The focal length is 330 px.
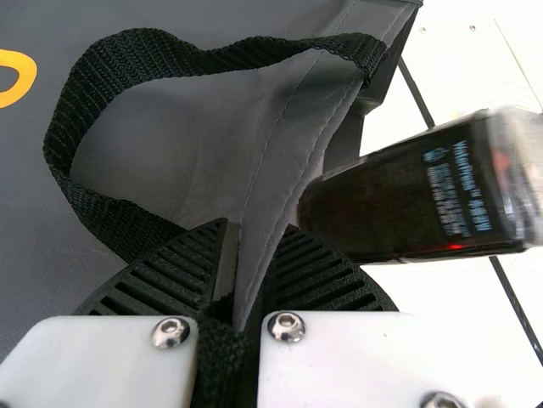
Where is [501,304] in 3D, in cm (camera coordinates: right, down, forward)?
(29.9, 13.8, 42.6)

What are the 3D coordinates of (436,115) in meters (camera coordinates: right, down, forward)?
(0.254, -0.128, 0.505)

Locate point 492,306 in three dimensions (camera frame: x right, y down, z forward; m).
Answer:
(0.284, 0.138, 0.421)

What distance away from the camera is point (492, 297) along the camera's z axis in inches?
16.75

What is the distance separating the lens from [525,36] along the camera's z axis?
61.0 cm

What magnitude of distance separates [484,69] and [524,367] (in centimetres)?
47.9

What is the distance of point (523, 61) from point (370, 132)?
0.415 metres

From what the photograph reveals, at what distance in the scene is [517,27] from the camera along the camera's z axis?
616mm

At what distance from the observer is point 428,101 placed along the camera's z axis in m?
0.508

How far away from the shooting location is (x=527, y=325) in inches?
16.68

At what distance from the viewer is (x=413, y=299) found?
39.2 centimetres

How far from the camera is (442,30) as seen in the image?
0.576m

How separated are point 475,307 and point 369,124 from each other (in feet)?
0.892

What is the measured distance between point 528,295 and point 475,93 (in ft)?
1.071

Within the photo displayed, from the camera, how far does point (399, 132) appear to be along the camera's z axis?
46.9 centimetres

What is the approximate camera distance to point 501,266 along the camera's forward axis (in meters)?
0.450

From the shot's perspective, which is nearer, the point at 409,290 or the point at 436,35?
the point at 409,290

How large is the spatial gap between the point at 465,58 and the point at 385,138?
0.271 meters

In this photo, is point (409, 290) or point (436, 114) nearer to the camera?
point (409, 290)
